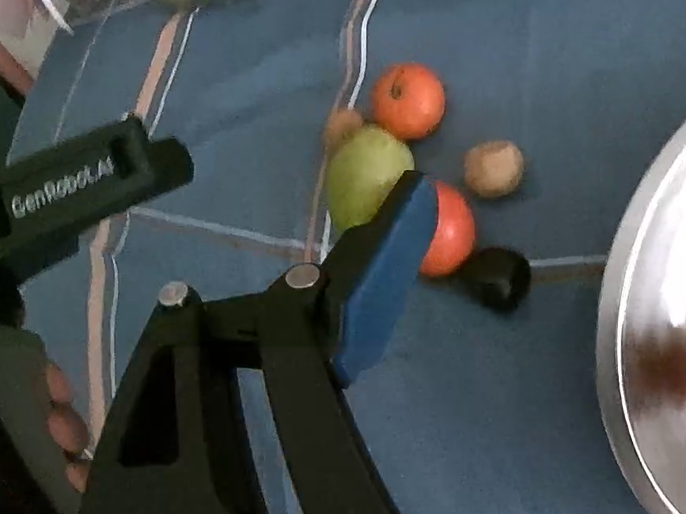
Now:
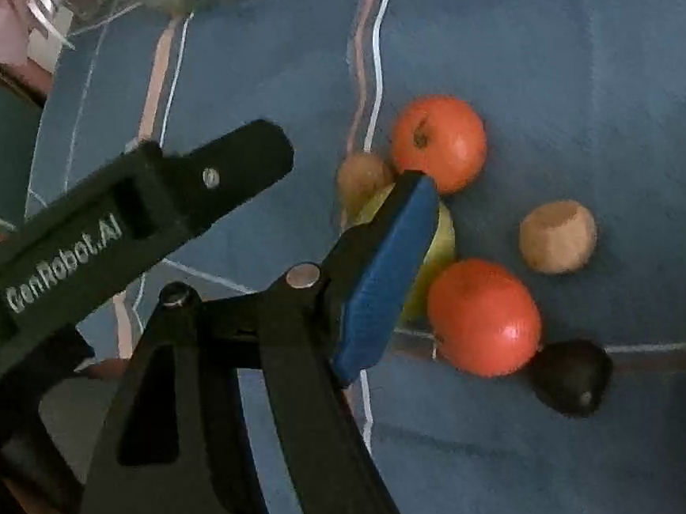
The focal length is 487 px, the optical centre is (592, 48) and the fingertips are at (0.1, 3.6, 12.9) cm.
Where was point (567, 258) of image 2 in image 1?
[501, 183]
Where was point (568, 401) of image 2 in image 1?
[492, 298]
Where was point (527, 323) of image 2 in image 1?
[463, 234]
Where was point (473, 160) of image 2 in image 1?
[434, 115]
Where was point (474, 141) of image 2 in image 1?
[436, 102]
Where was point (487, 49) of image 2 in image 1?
[450, 36]
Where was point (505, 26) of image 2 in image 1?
[466, 19]
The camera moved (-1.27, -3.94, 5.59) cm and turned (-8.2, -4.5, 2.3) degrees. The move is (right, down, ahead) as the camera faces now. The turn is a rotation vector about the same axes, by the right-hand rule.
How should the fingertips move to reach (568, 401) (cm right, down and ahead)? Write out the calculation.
In image 1: (492, 298)
Lens distortion: too large to triangulate
Depth by eye ≈ 11.9 cm
Right of the camera ≈ -0.7 cm
Down from the camera ≈ 10.7 cm
Offset = (right, down, depth) - fingertips = (-0.7, 10.7, 11.9) - (0.1, 3.6, 12.9) = (-0.8, 7.1, -1.0) cm
Between the fingers? no
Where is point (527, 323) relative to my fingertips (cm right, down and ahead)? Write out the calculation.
In image 1: (463, 234)
Lens distortion: too large to triangulate
Depth by eye ≈ 12.6 cm
Right of the camera ≈ -1.9 cm
Down from the camera ≈ 8.1 cm
Offset = (right, down, depth) - fingertips = (-1.9, 8.1, 12.6) - (0.1, 3.6, 12.9) = (-2.0, 4.5, -0.3) cm
Between the fingers? no
